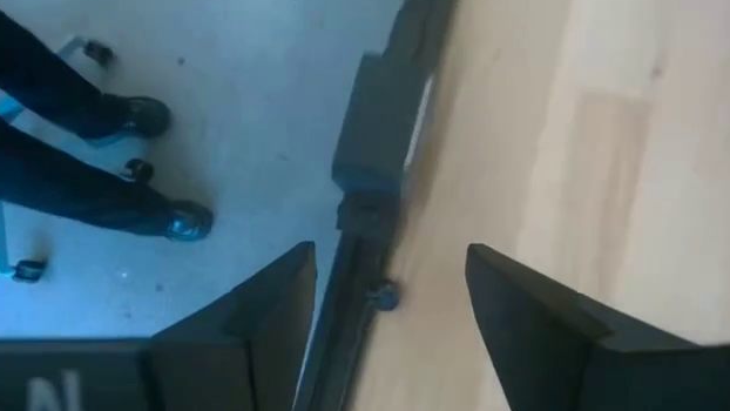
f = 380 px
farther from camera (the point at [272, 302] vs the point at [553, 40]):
the point at [553, 40]
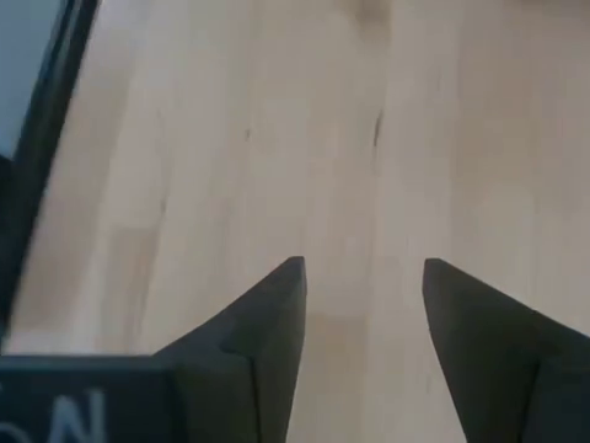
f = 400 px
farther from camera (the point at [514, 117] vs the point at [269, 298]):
the point at [514, 117]
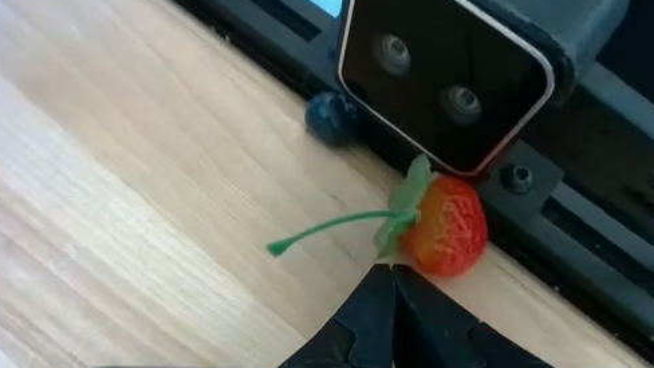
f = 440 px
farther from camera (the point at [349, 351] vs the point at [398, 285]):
the point at [398, 285]
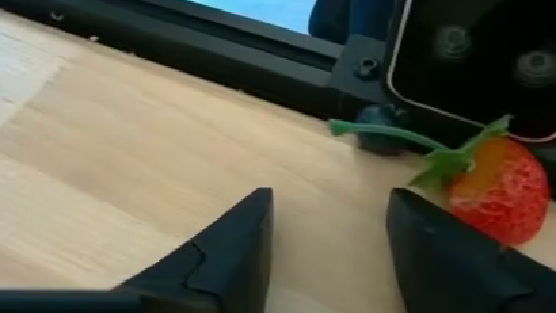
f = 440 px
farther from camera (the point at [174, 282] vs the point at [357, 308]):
the point at [357, 308]
